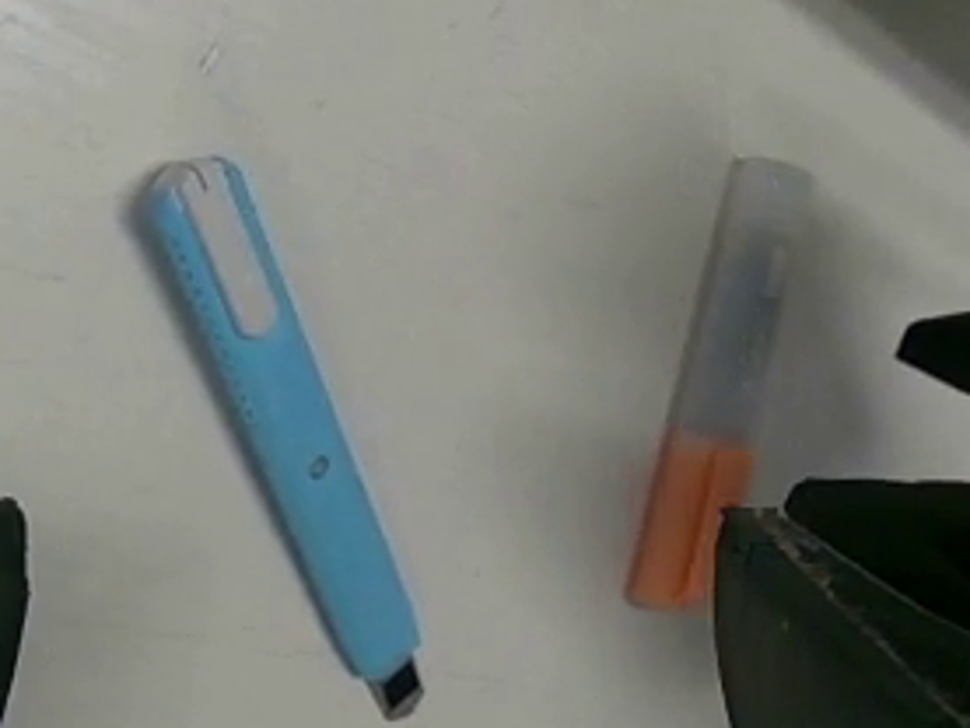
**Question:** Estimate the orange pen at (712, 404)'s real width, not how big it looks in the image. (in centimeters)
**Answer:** 2.4 centimeters

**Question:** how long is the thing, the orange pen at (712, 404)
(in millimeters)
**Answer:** 119 millimeters

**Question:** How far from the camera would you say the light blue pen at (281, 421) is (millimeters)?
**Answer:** 269 millimeters

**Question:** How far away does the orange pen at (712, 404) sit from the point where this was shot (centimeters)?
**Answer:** 35.1 centimeters

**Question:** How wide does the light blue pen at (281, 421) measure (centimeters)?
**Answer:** 1.9 centimeters

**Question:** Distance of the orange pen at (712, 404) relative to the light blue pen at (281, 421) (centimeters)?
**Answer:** 13.1 centimeters

